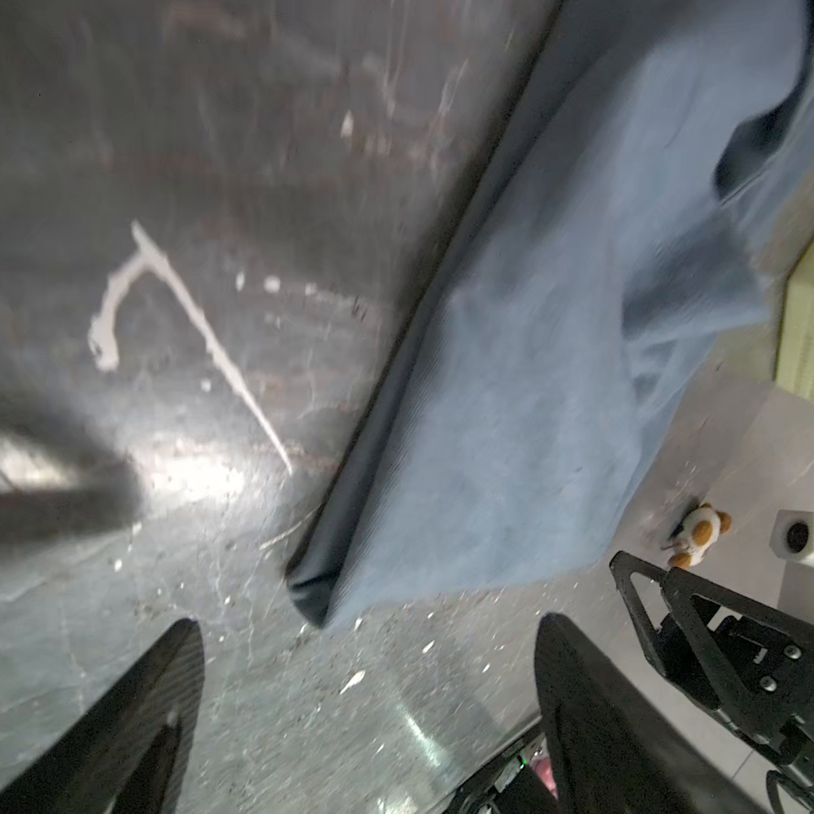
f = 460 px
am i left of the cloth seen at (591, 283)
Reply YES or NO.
YES.
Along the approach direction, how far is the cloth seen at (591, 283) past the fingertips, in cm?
About 5.9 centimetres along the axis.
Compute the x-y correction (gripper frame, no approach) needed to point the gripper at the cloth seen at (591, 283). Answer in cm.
It's 6.1 centimetres right and 5.6 centimetres up in the gripper's frame.
